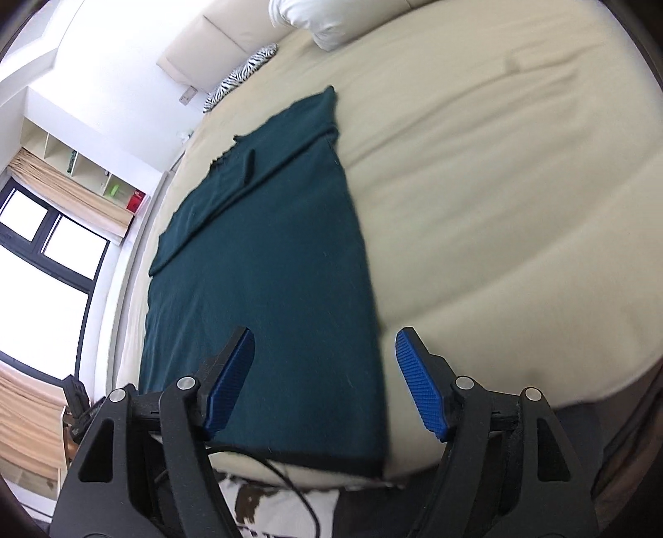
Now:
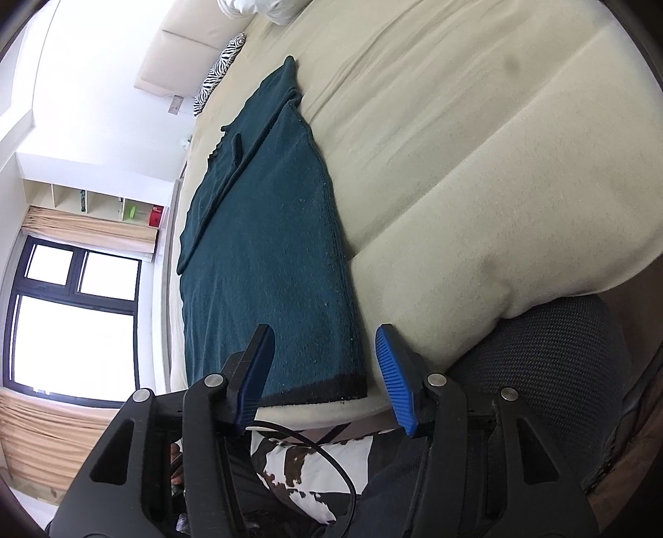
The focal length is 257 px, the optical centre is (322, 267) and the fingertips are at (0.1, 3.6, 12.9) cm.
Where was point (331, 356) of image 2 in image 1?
[349, 438]
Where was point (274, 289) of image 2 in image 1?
[275, 338]
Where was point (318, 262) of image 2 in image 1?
[343, 331]
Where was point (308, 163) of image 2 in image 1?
[340, 214]
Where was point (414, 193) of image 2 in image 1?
[460, 289]
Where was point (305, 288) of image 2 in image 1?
[319, 353]
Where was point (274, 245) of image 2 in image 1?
[281, 290]
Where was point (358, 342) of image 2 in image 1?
[383, 433]
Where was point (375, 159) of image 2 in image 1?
[421, 238]
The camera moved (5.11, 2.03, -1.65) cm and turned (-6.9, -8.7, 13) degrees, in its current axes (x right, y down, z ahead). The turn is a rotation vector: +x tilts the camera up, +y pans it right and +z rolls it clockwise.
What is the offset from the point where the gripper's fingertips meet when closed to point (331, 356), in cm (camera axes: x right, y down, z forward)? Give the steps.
Same point in image 1: (349, 438)
Lens distortion: significant, but it mostly cancels in the depth
With the camera's turn undone = (349, 438) rotated by (6.9, 8.7, -13) degrees = (420, 388)
Disparity in x = 420 - 331 = 89 px
Pixels from centre = 420 - 322 = 98 px
Depth = (focal length · move right - pixels from centre · move ahead) / disparity = (257 · 5.11 - 98 · (-1.65)) / 89 = (1313.27 - (-161.7)) / 89 = 1474.97 / 89 = 16.6 cm
Right of the camera ≈ 0.6 cm
Down from the camera ≈ 6.0 cm
From the fingertips = (right, down, depth) - fingertips = (0.6, 6.0, 16.6) - (0.1, 3.6, 12.9) = (0.5, 2.4, 3.7) cm
If I closed now, would that point be between the fingertips? no
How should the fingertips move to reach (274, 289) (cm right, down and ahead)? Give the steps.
Same point in image 1: (275, 338)
Lens distortion: small
With the camera's turn undone = (275, 338) rotated by (6.9, 8.7, -13) degrees = (328, 309)
Disparity in x = 328 - 274 = 54 px
Pixels from centre = 328 - 322 = 6 px
Depth = (focal length · move right - pixels from centre · move ahead) / disparity = (257 · 5.11 - 6 · (-1.65)) / 54 = (1313.27 - (-9.9)) / 54 = 1323.17 / 54 = 24.5 cm
Right of the camera ≈ -4.7 cm
Down from the camera ≈ 2.2 cm
From the fingertips = (right, down, depth) - fingertips = (-4.7, 2.2, 24.5) - (0.1, 3.6, 12.9) = (-4.8, -1.4, 11.6) cm
If I closed now, would that point be between the fingertips? no
